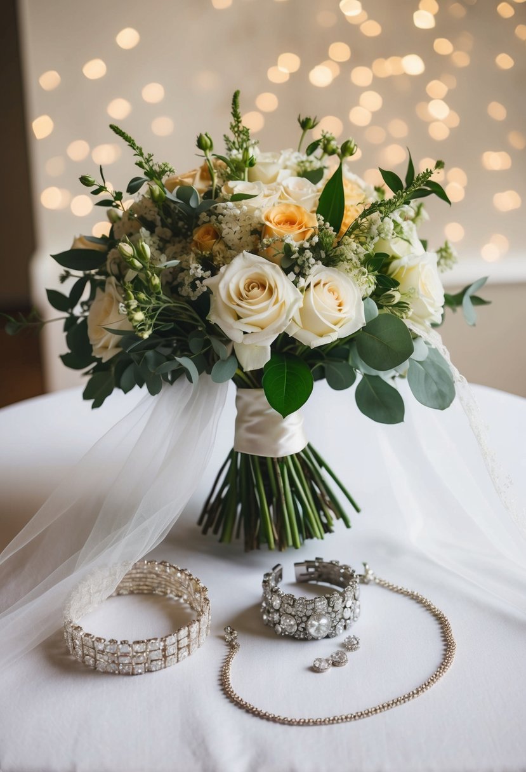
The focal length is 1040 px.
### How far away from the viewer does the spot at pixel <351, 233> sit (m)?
Close to 0.631 m.

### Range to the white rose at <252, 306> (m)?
The white rose at <252, 306> sits about 0.599 m away.

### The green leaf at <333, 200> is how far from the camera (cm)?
Somewhere near 63.7 cm.

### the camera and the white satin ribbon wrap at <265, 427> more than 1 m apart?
no

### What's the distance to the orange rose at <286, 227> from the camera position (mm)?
It's 624 mm away.

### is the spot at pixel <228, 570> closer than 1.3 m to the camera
yes

